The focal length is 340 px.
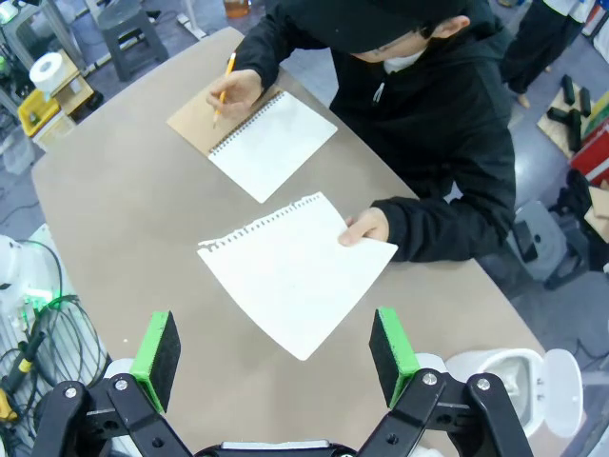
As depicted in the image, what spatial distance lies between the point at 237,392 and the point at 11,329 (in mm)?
611

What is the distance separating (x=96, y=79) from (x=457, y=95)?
2.269 metres

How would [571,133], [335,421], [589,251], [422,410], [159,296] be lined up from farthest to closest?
1. [571,133]
2. [589,251]
3. [159,296]
4. [335,421]
5. [422,410]

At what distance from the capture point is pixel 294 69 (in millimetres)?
1801

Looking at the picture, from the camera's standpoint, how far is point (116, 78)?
5.958 feet

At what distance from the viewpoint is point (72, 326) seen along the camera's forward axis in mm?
652

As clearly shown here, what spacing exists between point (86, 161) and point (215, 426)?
0.577m

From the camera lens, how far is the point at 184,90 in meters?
0.670

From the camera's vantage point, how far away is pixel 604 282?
1.426m

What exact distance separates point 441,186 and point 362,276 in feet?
1.657

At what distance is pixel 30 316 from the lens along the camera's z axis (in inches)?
24.01

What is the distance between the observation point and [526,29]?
1199 millimetres

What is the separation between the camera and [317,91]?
1.748 m

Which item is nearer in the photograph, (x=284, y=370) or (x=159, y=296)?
(x=284, y=370)

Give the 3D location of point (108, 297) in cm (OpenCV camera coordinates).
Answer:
(-34.7, 10.7, 53.7)

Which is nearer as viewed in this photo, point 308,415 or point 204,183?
point 308,415

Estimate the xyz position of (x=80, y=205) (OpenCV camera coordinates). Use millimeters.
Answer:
(-449, -63, 591)
